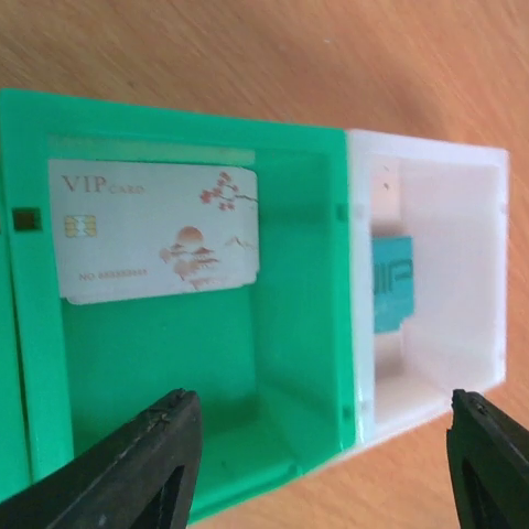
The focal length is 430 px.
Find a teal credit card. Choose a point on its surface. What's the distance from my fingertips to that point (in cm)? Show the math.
Where the fingertips would meet: pixel (324, 414), depth ≈ 9.5 cm
Teal credit card: pixel (392, 252), depth ≈ 29.1 cm
Ahead = object depth − fingertip depth = 29.1 − 9.5 = 19.6 cm
Right of the fingertips ≈ 4.7 cm
Down from the fingertips ≈ -3.9 cm
Total distance = √(ahead² + right² + down²) = √(19.6² + 4.7² + (-3.9)²) = 20.5 cm
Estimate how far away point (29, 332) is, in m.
0.121
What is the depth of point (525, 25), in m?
0.392
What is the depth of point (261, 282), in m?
0.232
